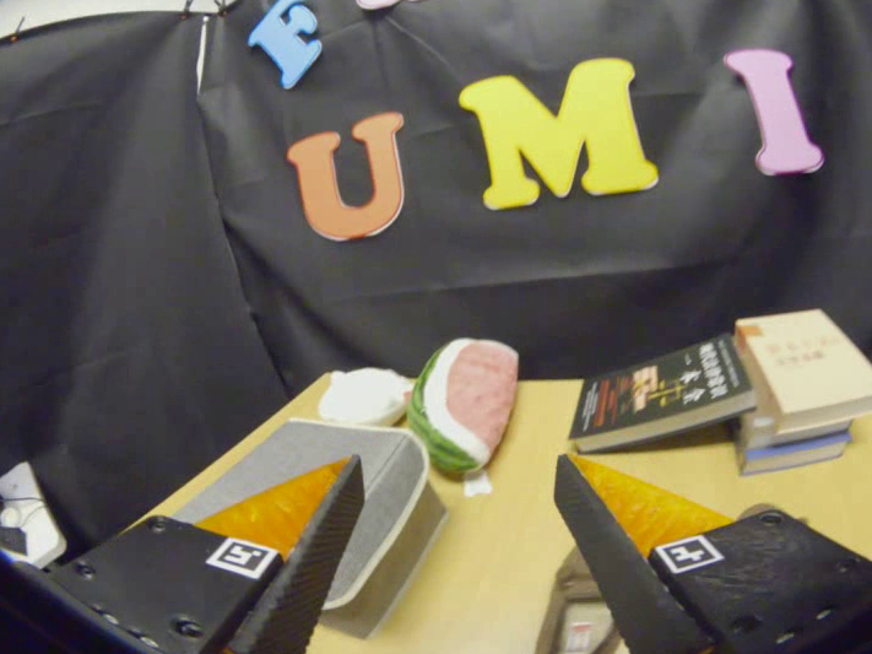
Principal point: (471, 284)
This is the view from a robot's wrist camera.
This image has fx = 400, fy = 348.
how far is the plush watermelon slice from the camera along each axis (x right, y up, z backward)? give three numbers in cm. Answer: -1.2, -17.4, -53.7
